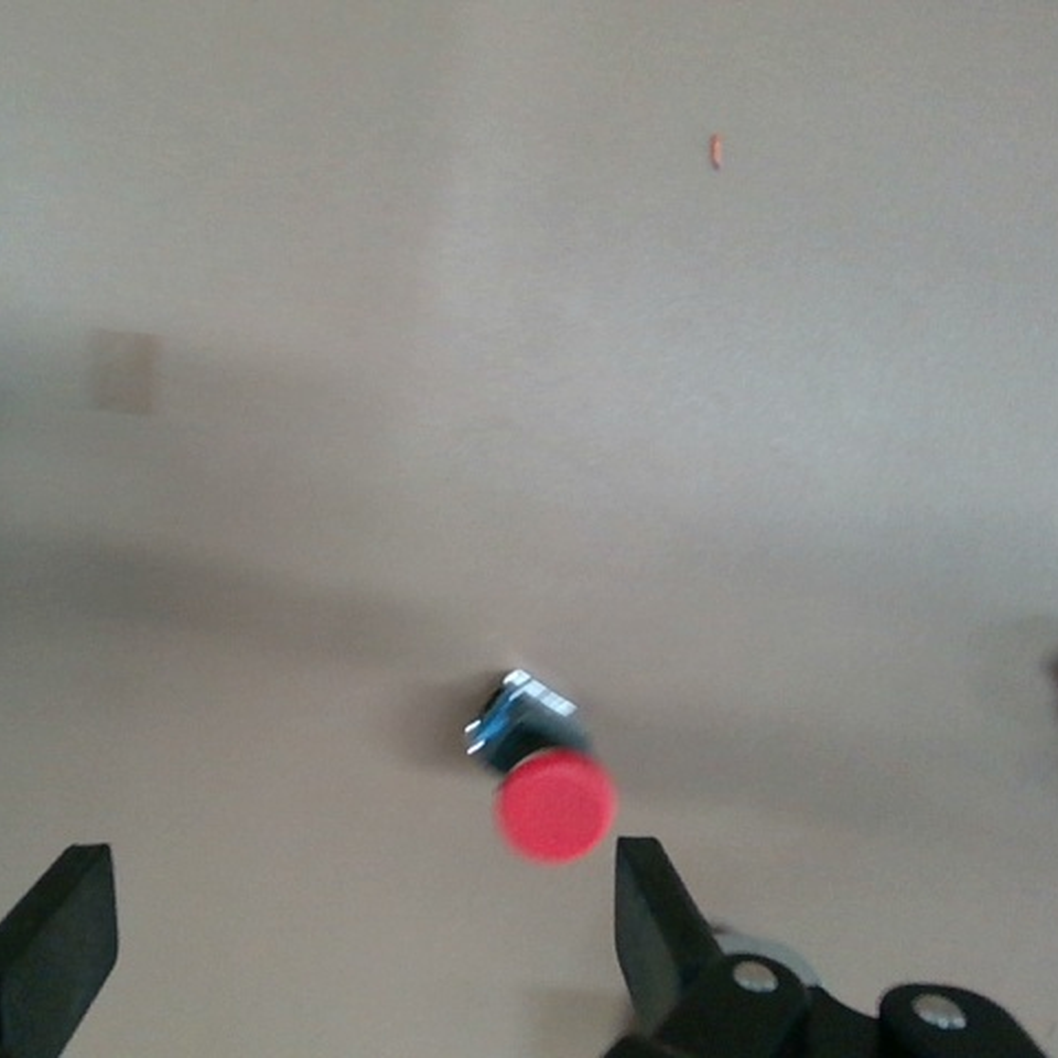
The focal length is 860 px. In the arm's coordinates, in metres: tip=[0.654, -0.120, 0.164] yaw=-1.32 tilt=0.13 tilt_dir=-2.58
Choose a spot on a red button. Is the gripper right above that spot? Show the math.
Red button: pixel (556, 805)
Where the gripper would land: (379, 596)
Gap right in the image ~ 0.058 m
Gap up in the image ~ -0.054 m
Image right, in the arm's axes = (cos(yaw), sin(yaw)) = (cos(-1.32), sin(-1.32)) = (0.248, -0.969)
Image up, in the arm's axes = (-sin(yaw), cos(yaw)) = (0.969, 0.248)
Move = gap right * image right + gap up * image up = 0.058 * (0.248, -0.969) + (-0.054) * (0.969, 0.248) = (-0.038, -0.070) m
Goal = tip + move = (0.654, -0.120) + (-0.038, -0.070) = (0.616, -0.190) m
Length of the move = sqrt((-0.038)**2 + (-0.070)**2) = 0.080 m
Lined up (within 0.02 m)? 0.080 >= 0.02, so no
